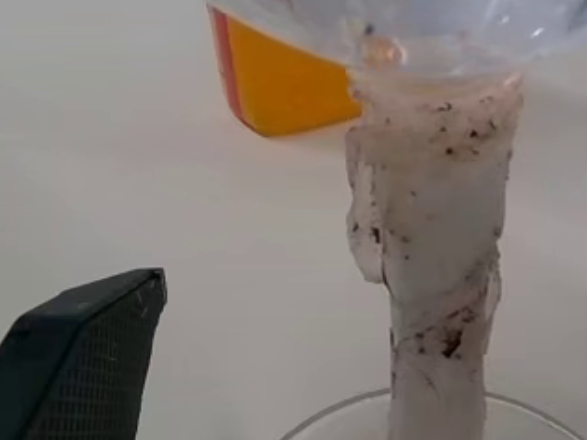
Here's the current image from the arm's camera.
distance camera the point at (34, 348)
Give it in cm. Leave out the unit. 7.2
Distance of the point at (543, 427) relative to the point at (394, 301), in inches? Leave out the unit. 2.2
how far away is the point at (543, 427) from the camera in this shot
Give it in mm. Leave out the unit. 123
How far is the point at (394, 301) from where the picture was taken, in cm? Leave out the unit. 8.6
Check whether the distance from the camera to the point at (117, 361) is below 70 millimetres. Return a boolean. false
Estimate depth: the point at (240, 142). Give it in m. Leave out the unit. 0.257
